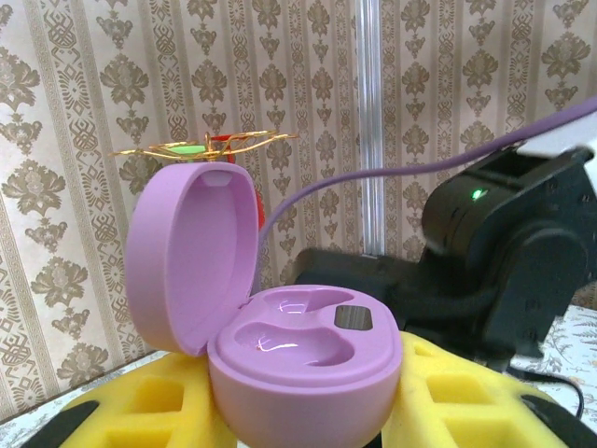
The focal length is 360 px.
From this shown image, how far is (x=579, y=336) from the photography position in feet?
1.82

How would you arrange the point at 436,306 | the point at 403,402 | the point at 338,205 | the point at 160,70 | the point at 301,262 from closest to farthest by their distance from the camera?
the point at 403,402, the point at 436,306, the point at 301,262, the point at 160,70, the point at 338,205

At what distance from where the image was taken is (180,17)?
1.898ft

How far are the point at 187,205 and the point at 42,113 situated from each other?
525mm

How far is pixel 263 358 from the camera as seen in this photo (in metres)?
0.06

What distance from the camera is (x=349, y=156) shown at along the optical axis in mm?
905

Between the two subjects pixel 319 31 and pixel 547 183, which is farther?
pixel 319 31

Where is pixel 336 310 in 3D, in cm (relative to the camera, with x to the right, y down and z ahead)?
(0.8, 2.0, 8.6)

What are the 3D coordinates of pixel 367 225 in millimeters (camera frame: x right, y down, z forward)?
(176, 2, 979)

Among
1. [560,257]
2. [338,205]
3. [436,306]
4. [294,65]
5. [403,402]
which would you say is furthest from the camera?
[338,205]

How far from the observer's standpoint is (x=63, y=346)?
0.53 m

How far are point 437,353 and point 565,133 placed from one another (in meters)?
0.17

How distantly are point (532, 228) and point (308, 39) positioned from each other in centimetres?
73.5

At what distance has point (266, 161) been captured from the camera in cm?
73.4

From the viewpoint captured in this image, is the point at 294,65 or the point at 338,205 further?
the point at 338,205

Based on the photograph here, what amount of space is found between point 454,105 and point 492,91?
0.254ft

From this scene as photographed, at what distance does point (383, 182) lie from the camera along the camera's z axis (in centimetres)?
94.2

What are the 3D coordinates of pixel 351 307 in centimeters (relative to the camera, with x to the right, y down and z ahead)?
(1.2, 2.0, 8.8)

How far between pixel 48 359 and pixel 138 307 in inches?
23.28

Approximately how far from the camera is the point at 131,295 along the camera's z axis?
0.199ft

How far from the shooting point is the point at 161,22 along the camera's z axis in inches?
22.07

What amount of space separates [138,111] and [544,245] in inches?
22.37

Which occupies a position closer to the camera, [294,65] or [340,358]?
[340,358]
